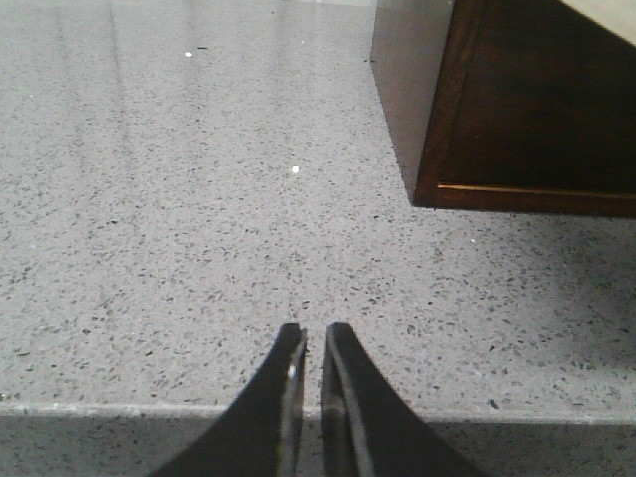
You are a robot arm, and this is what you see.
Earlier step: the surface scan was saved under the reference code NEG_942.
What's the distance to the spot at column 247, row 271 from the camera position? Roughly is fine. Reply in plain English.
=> Relative to the camera, the spot at column 247, row 271 sits at a depth of 0.21 meters.
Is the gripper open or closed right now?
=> Nearly closed, with a narrow gap
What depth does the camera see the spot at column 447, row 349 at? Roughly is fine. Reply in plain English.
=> The spot at column 447, row 349 is at a depth of 0.18 meters.
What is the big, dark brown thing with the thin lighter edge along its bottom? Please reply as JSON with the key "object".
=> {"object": "a box-shaped piece that looks like dark polished wood"}
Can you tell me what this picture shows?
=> Two dark gripper fingers reach in over a grey speckled surface, with a dark brown boxy object and a bit of something cream-coloured at the upper right.
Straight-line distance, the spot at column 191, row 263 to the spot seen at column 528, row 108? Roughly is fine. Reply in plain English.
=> distance from the spot at column 191, row 263 to the spot seen at column 528, row 108 is roughly 0.17 meters
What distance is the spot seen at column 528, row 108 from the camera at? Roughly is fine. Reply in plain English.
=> The spot seen at column 528, row 108 lies at roughly 0.22 meters from the camera.
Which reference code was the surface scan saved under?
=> The surface scan was saved under NEG_942.
